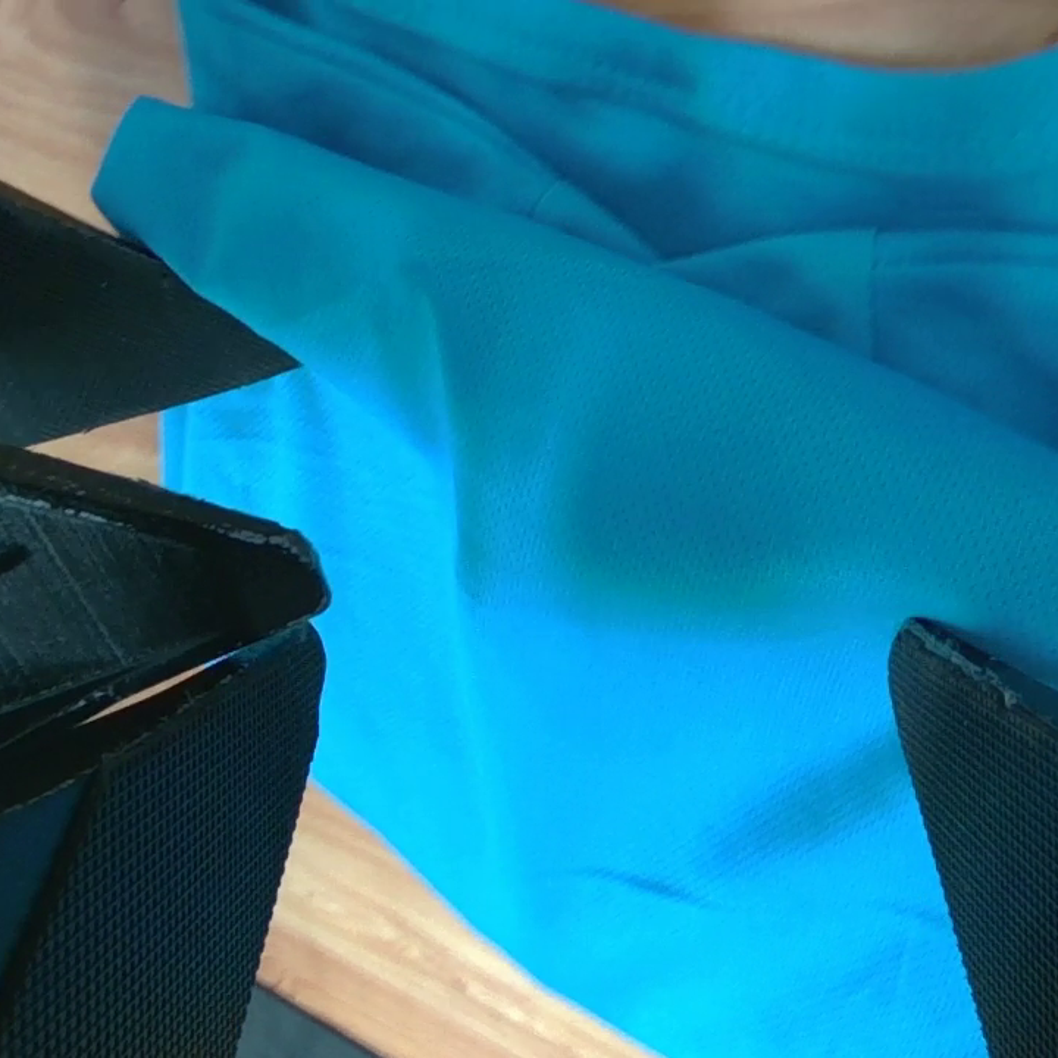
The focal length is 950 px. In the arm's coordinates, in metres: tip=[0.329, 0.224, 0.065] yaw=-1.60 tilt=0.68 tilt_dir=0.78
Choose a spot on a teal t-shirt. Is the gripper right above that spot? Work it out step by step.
Teal t-shirt: at (807, 347)
Going straight down, the gripper lands at: (635, 614)
Gap right in the picture ≈ 0.021 m
Gap up in the picture ≈ 0.043 m
Picture right, in the arm's axes = (cos(yaw), sin(yaw)) = (cos(-1.60), sin(-1.60)) = (-0.029, -1.000)
Picture up, in the arm's axes = (-sin(yaw), cos(yaw)) = (1.000, -0.029)
Move = gap right * picture right + gap up * picture up = 0.021 * (-0.029, -1.000) + 0.043 * (1.000, -0.029) = (0.042, -0.022) m
New position = tip + move = (0.329, 0.224) + (0.042, -0.022) = (0.371, 0.202) m
Length of the move = sqrt(0.042^2 + (-0.022)^2) = 0.047 m
Lined up (within 0.02 m)? 0.047 >= 0.02, so no
